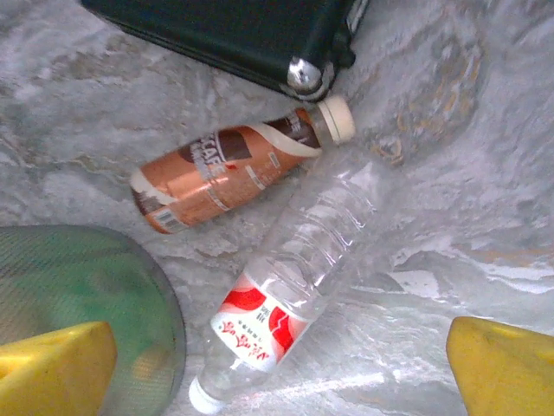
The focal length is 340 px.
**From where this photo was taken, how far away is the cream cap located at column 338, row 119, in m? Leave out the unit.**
0.230

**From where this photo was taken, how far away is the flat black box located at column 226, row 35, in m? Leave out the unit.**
0.214

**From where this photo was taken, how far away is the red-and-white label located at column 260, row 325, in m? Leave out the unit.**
0.217

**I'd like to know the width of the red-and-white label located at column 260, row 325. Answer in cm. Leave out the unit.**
5.3

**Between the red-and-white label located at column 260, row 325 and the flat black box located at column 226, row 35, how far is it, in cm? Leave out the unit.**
18.6

